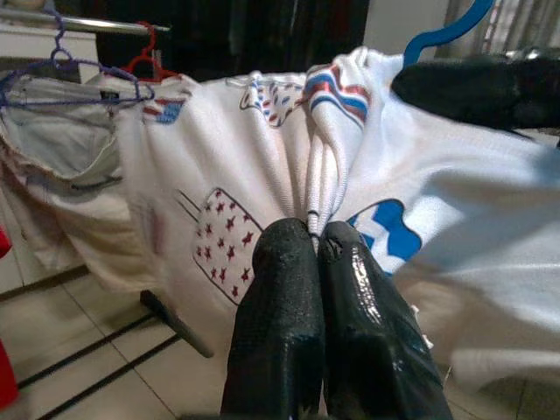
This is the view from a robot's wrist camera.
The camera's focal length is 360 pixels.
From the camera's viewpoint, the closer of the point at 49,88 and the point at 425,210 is the point at 425,210.
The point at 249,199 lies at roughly 0.13 metres from the camera.
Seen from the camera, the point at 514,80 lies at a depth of 0.13 metres.
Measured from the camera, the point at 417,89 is 0.15 metres away.
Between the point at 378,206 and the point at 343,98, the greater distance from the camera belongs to the point at 343,98.
